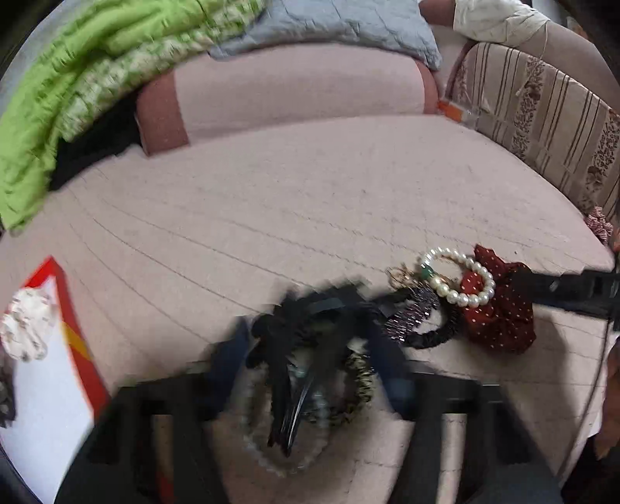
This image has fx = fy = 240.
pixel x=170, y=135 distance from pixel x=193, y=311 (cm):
39.3
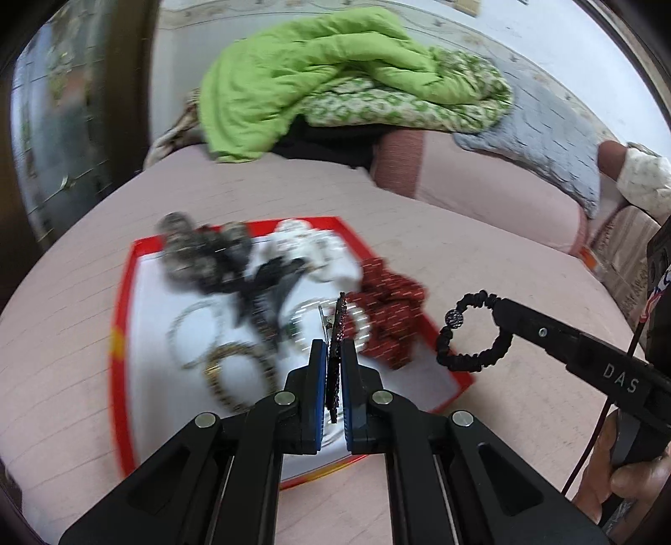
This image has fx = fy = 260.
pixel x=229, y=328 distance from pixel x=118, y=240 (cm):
24.0
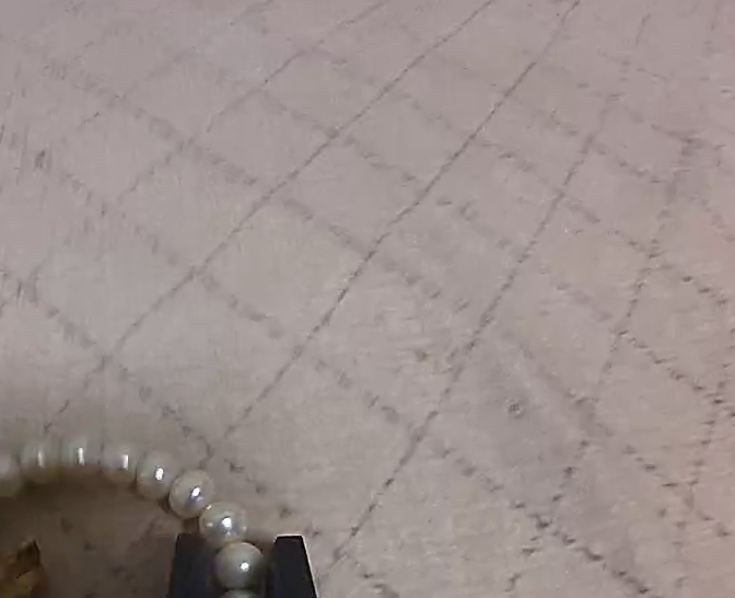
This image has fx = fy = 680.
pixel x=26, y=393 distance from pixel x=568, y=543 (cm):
12.5
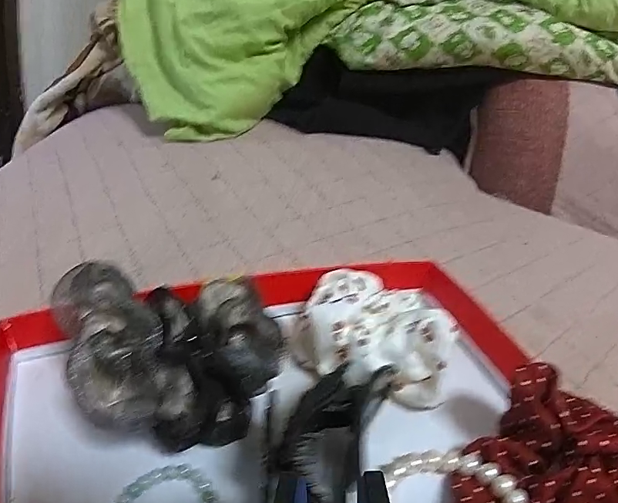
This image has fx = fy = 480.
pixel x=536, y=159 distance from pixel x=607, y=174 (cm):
9.9
